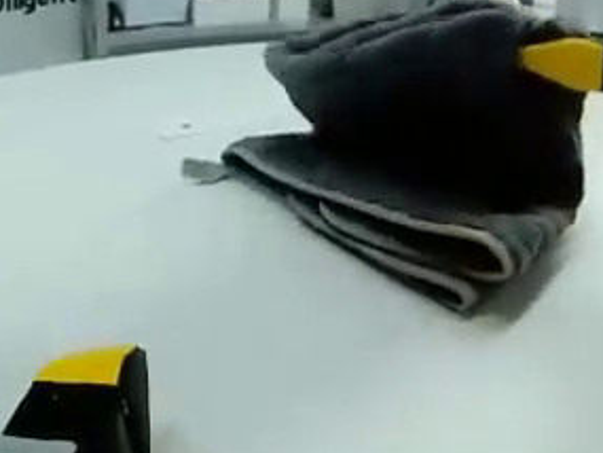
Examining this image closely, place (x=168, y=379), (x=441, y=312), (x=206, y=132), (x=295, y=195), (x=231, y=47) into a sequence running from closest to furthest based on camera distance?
(x=168, y=379) < (x=441, y=312) < (x=295, y=195) < (x=206, y=132) < (x=231, y=47)

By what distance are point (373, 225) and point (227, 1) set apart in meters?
2.335

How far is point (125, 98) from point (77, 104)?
0.221ft

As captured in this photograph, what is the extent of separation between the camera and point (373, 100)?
0.263m

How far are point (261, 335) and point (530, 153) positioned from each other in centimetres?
17.7

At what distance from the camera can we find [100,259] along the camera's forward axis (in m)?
0.226

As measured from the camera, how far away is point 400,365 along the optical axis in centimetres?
16.5

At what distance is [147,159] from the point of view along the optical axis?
1.147 ft

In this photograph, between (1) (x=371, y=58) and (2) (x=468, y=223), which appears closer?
(2) (x=468, y=223)

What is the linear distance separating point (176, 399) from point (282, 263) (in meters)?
0.096

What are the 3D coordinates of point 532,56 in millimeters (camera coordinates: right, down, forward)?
(116, -86, 194)

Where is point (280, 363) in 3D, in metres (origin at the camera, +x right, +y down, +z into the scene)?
(-0.010, 0.052, 0.168)

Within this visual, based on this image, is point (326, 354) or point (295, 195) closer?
point (326, 354)

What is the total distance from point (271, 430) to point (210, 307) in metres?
0.071

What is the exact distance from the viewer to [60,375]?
0.096 m

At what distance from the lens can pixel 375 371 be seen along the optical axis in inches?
6.41

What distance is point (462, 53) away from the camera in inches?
8.43

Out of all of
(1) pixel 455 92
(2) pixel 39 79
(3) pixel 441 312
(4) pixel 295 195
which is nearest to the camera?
(3) pixel 441 312

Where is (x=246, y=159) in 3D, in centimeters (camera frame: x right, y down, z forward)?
(-3.9, -4.6, 31.3)

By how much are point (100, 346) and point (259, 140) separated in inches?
8.09

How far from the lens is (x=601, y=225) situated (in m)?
0.249

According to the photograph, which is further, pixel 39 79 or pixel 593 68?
pixel 39 79

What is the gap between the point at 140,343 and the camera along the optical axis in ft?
0.572
